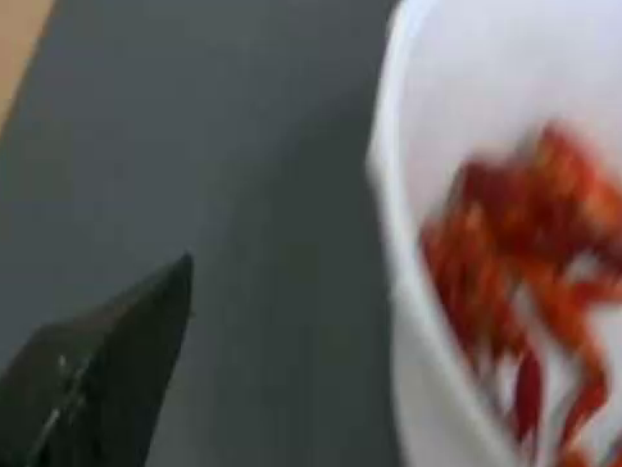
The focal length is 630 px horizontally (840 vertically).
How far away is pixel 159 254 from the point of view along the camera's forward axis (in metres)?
0.264

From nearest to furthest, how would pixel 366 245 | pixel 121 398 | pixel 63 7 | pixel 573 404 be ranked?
pixel 121 398 < pixel 573 404 < pixel 366 245 < pixel 63 7

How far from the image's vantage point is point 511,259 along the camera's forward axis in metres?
0.242

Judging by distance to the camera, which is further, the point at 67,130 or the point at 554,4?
the point at 67,130

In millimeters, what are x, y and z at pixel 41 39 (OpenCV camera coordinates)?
(-130, -71, 326)

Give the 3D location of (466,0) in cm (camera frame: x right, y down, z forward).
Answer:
(5.7, -6.3, 22.6)

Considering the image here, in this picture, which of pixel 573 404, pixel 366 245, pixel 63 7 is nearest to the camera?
pixel 573 404

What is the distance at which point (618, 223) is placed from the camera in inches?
9.74

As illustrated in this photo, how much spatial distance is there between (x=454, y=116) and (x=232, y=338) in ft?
0.357

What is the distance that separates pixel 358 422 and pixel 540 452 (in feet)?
0.220

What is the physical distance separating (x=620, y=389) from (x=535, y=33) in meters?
0.112

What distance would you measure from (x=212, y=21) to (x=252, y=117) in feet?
0.199

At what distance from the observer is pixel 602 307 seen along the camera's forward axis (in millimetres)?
240

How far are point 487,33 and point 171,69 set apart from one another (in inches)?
6.30

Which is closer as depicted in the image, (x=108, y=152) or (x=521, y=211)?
(x=521, y=211)

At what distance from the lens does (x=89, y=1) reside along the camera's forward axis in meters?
0.345

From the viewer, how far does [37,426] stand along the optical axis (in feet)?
0.271

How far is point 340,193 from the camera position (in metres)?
0.290

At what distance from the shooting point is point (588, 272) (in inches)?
9.65

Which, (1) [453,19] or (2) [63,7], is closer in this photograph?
(1) [453,19]

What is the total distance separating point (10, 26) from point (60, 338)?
0.893ft

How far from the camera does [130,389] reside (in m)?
0.103

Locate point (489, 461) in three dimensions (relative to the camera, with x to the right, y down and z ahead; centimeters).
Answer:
(4.0, 3.8, 13.2)
